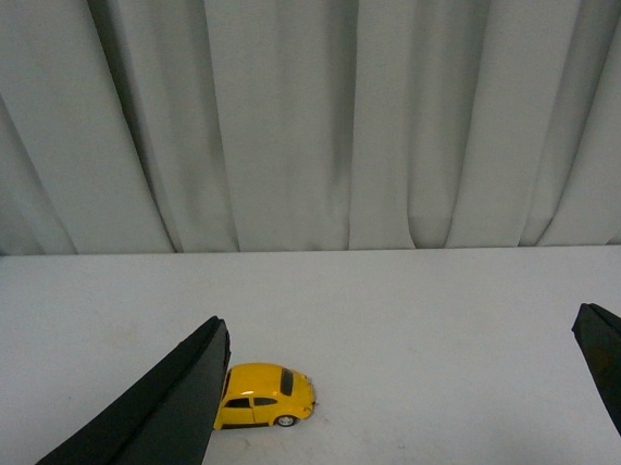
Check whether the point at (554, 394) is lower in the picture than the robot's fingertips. yes
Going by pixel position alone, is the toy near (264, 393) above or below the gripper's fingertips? below
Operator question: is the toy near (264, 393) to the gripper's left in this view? yes
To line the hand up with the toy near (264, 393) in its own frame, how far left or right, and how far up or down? 7.5 cm to the left; 22.1 cm down
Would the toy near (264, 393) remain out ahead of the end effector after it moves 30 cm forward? no
